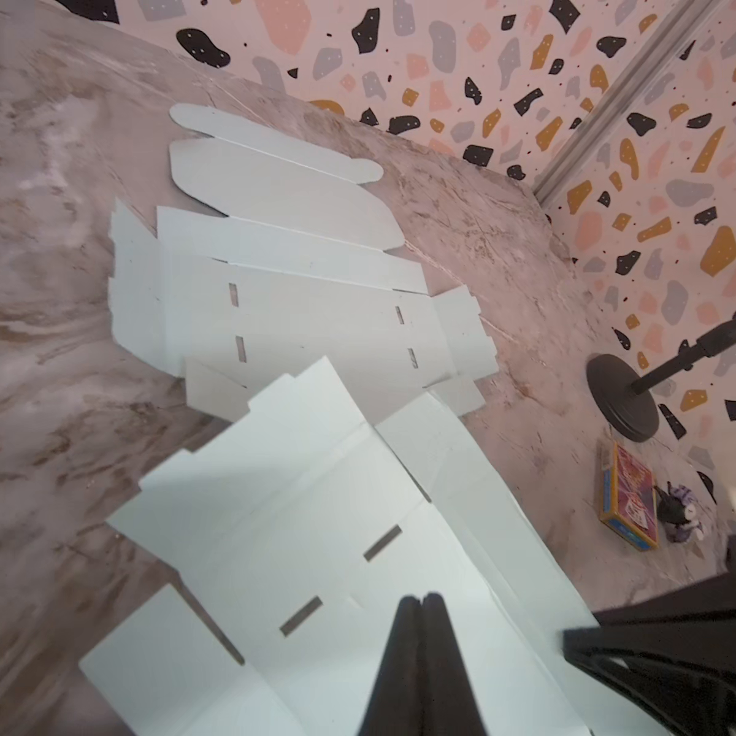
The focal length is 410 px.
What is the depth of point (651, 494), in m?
0.432
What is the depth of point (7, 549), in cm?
18.0
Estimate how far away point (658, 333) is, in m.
0.651
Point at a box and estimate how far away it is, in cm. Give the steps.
Pixel: (630, 494)
Endpoints: (623, 448), (630, 542)
Apparent size = √((630 − 623)² + (542 − 448)²) = 94 px
Physical size ≈ 9.1 cm
Depth = focal length × physical size / apparent size = 410 × 9.1 / 94 = 39.7 cm
